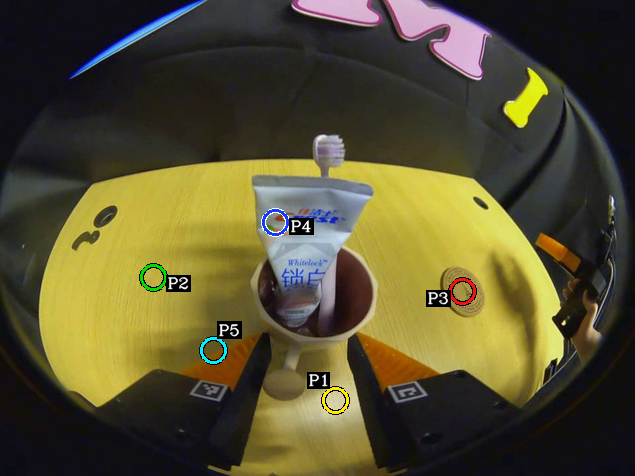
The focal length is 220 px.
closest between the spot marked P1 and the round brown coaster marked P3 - The spot marked P1.
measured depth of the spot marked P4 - 0.099 meters.
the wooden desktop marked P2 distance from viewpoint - 0.188 meters.
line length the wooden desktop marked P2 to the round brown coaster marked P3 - 0.411 meters.
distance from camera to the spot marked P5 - 0.156 meters.
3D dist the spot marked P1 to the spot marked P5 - 0.129 meters.
